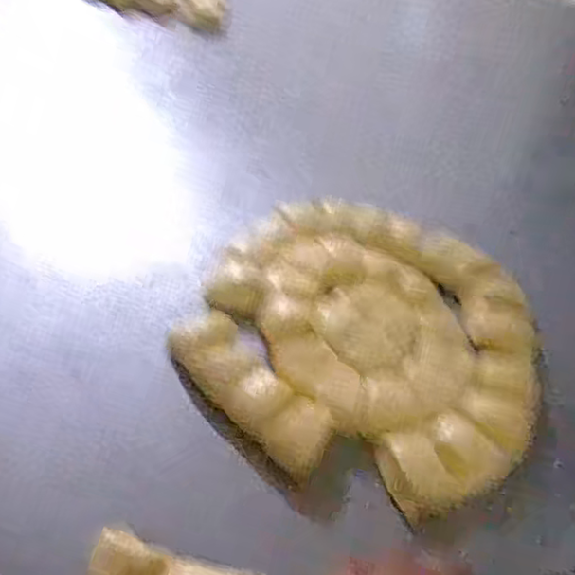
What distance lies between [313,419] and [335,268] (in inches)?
6.15

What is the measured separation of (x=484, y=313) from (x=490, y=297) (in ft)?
0.065

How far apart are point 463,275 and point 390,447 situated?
0.204m

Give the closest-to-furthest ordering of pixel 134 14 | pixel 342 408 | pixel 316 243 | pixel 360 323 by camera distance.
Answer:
pixel 342 408, pixel 360 323, pixel 316 243, pixel 134 14

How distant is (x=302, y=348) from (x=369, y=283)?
93 mm

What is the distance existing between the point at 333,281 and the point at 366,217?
10.6cm

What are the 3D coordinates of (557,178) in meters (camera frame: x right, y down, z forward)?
(0.733, -0.297, 1.865)

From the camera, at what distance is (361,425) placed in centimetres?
50.6

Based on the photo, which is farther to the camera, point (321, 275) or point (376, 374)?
point (321, 275)

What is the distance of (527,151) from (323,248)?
57.93 inches

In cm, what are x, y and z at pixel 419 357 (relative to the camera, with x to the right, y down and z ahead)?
(10.6, 5.7, 54.9)

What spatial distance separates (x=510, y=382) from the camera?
1.833 feet

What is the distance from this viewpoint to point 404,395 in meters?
0.523

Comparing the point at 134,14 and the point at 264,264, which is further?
the point at 134,14

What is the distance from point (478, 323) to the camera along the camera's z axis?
23.91 inches

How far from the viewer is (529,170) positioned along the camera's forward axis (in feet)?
6.179

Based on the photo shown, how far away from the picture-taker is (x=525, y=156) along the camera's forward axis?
191.0 centimetres

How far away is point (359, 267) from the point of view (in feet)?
1.994

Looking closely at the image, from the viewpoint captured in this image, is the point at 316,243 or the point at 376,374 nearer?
the point at 376,374

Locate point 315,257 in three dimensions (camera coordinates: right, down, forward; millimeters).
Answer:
(26, -28, 616)

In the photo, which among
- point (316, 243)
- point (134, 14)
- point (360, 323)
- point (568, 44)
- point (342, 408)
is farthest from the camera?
point (568, 44)

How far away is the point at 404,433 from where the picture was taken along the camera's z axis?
0.506 meters

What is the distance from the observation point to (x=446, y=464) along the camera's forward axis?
497mm
